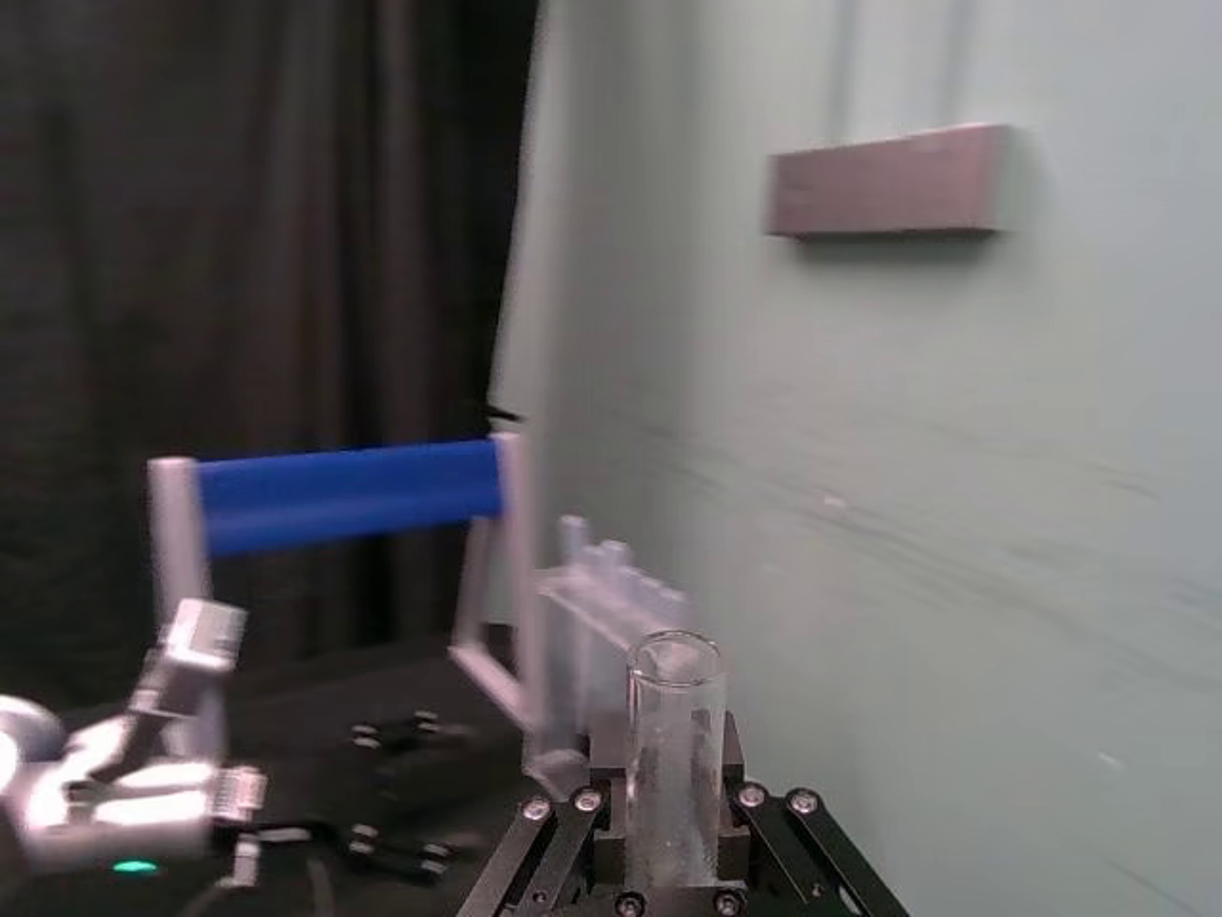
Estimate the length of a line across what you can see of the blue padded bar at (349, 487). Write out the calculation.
Real span ≈ 7.3 cm
Edges: (346, 452), (355, 536)
Span in pixels = √((355 − 346)² + (536 − 452)²) = 84 px
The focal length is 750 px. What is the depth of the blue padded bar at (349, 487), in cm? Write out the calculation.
Distance = focal length × real span / span in pixels = 750 × 7.3 / 84 = 65.2 cm
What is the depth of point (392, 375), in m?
1.103
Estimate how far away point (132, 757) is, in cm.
43.9
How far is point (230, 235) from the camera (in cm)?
105.8
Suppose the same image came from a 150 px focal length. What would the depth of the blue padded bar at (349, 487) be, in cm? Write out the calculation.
Distance = focal length × real span / span in pixels = 150 × 7.3 / 84 = 13.0 cm
